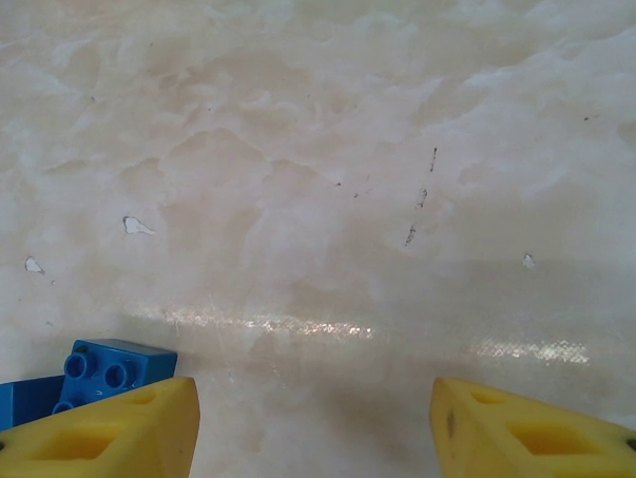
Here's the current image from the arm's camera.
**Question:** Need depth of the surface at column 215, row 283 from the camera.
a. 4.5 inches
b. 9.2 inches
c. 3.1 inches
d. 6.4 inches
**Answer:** d. 6.4 inches

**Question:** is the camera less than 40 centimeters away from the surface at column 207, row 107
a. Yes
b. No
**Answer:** a. Yes

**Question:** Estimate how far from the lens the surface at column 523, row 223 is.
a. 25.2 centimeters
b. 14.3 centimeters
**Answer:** b. 14.3 centimeters

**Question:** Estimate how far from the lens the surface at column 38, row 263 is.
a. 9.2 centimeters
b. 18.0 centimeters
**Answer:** b. 18.0 centimeters

